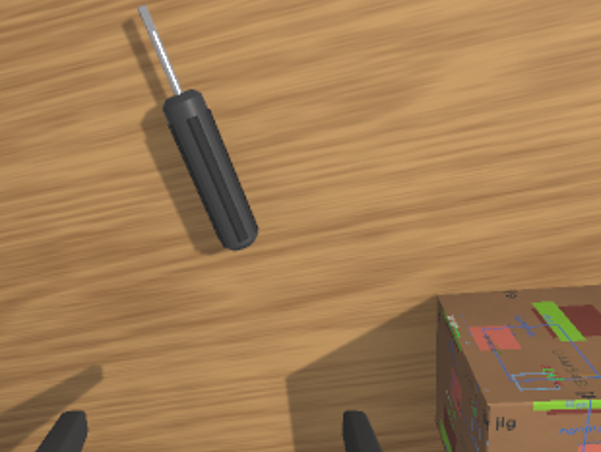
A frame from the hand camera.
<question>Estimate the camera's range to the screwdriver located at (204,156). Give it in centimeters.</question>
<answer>21.3 cm</answer>
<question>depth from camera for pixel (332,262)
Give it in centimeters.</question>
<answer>25.3 cm</answer>
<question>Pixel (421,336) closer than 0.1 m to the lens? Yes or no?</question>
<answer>No</answer>
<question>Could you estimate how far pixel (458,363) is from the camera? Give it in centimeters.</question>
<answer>22.5 cm</answer>
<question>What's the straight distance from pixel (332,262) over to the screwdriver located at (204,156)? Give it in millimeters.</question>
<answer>83 mm</answer>
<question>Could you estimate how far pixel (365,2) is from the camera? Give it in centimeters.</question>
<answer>20.9 cm</answer>
